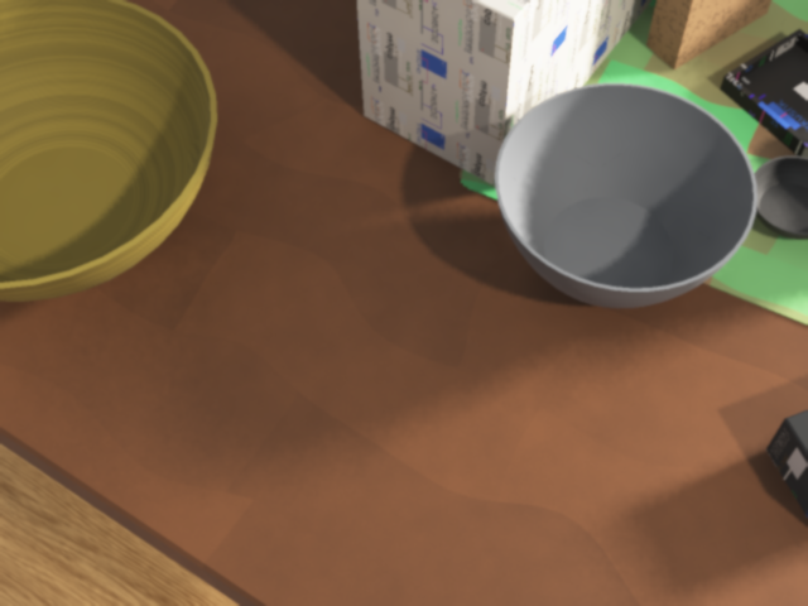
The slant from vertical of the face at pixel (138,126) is 51 degrees.
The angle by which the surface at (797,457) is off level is 90 degrees.
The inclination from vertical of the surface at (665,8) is 0 degrees.
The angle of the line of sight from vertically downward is 31 degrees.
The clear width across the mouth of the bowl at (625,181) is 117 mm.
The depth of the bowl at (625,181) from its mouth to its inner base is 56 mm.
